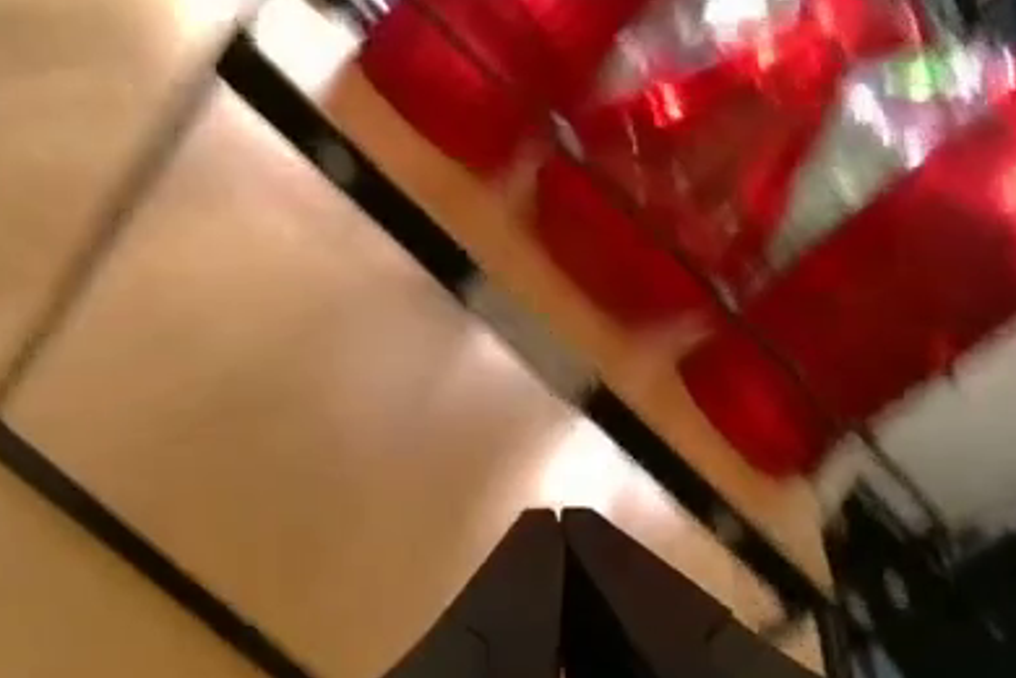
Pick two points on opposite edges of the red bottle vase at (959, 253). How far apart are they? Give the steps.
Real size ≈ 4.6 cm
Opposite edges: (898, 181), (1012, 316)
Size in pixels = √((1012 - 898)² + (316 - 181)²) = 177 px
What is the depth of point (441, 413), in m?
0.446
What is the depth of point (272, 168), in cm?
49.2
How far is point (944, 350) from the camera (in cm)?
21.9
